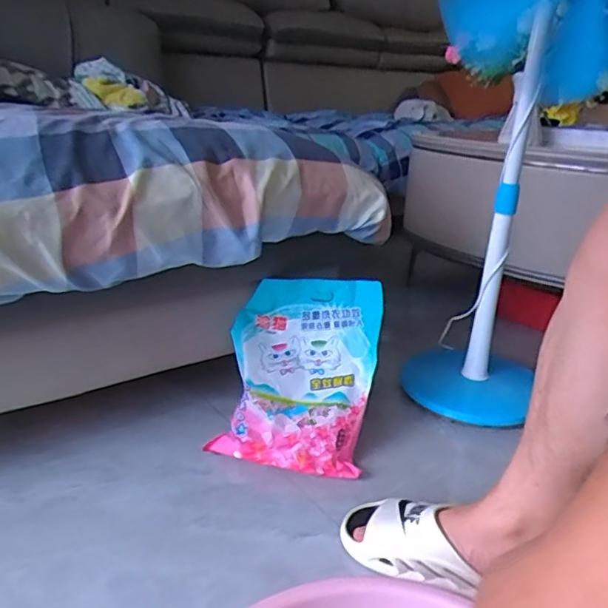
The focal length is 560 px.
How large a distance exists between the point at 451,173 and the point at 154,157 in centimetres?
95.2

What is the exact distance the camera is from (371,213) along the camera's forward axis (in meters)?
1.039

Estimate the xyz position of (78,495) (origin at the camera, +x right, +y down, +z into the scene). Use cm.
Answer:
(-34.1, 29.0, 85.5)

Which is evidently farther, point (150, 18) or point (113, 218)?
point (150, 18)

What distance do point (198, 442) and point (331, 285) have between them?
1.180 ft

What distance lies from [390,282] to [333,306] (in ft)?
3.275

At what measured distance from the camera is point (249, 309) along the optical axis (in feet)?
3.329

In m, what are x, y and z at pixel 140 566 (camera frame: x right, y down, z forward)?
(-0.210, 0.336, 0.724)

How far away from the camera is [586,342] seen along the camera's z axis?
53.0cm

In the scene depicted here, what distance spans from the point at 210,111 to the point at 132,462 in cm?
181.0

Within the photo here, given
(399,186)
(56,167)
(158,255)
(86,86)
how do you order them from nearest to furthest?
(56,167) < (158,255) < (86,86) < (399,186)

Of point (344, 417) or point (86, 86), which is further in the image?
point (86, 86)

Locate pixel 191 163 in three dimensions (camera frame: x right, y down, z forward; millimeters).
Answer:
(-162, -202, 814)

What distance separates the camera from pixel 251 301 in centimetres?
101.1

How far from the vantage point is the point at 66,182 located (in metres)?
0.698

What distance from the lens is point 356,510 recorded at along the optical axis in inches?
31.43

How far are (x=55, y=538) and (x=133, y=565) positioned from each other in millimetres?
127

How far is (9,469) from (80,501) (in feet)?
0.497

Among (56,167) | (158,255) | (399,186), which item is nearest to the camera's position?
(56,167)

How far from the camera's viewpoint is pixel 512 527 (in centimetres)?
63.6

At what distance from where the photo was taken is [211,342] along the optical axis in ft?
3.300

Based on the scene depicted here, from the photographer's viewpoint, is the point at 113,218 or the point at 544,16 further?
the point at 544,16

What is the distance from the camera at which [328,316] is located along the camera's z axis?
3.243 feet
